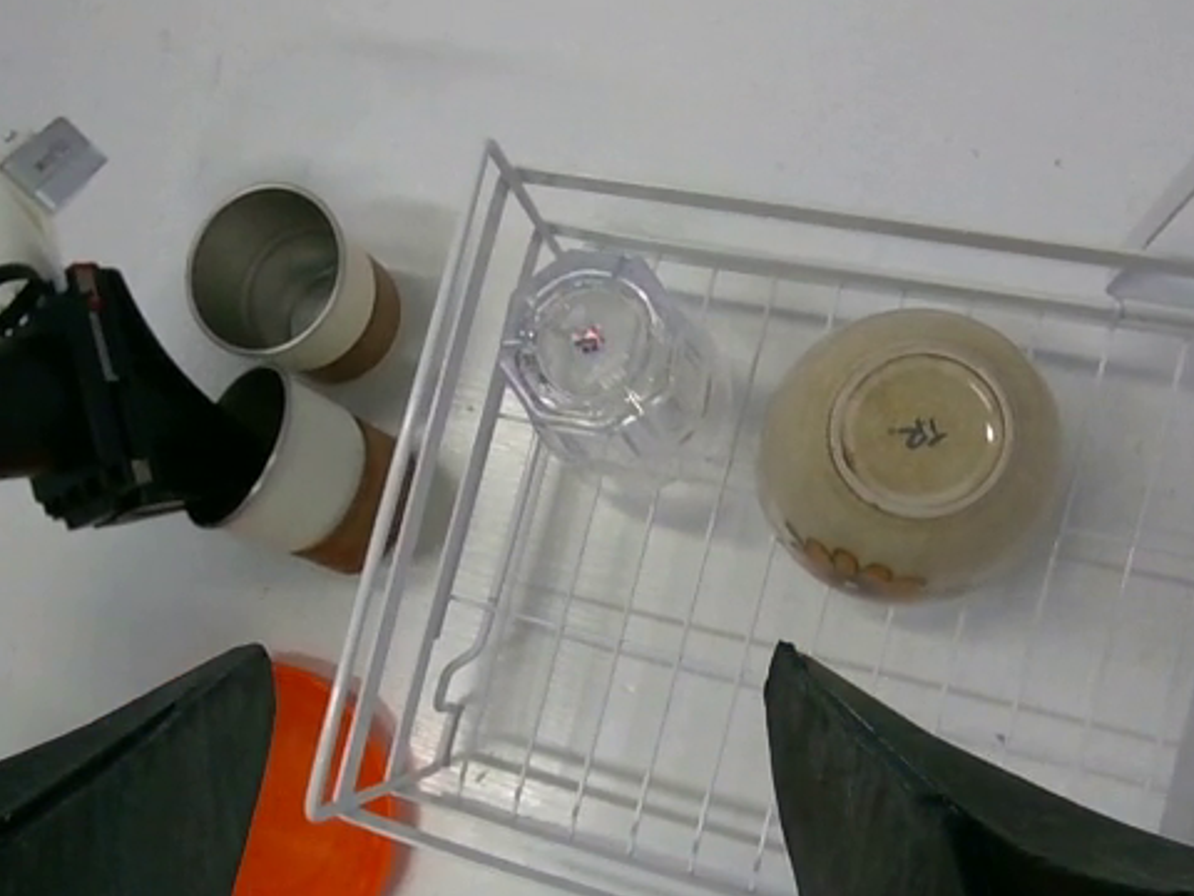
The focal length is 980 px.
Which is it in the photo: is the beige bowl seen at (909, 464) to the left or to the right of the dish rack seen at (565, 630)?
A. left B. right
B
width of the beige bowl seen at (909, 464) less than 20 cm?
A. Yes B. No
A
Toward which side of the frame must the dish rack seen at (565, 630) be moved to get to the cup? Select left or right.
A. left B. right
A
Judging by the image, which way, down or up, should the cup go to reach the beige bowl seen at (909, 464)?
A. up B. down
B
